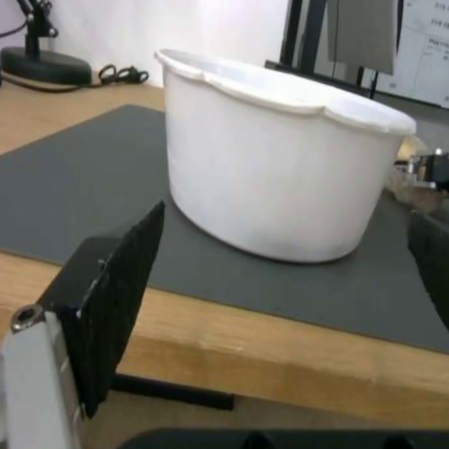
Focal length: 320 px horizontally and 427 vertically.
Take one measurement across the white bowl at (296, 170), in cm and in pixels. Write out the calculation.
Actual size ≈ 17.4 cm
Edge pixels: (166, 132), (379, 195)
Size in pixels = √((379 - 166)² + (195 - 132)²) = 222 px
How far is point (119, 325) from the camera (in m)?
0.093
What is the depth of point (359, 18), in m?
1.732
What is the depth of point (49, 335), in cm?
6.9
